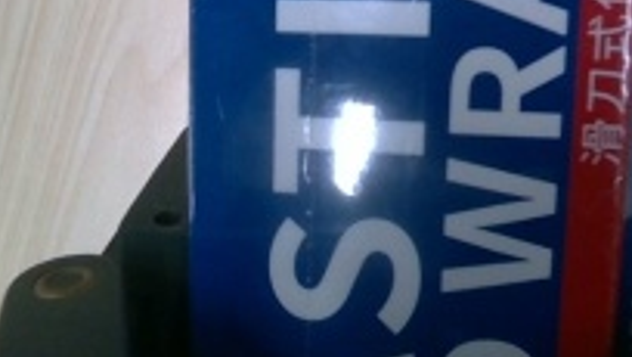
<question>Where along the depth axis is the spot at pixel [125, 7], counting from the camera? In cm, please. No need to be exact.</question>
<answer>I'd say 22 cm.</answer>
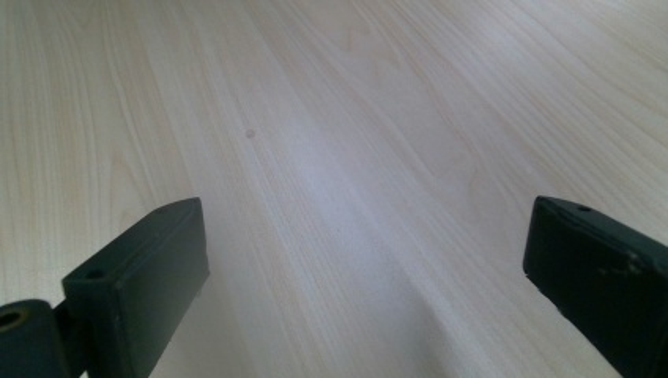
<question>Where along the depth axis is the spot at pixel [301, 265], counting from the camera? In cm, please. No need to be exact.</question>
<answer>I'd say 17 cm.</answer>
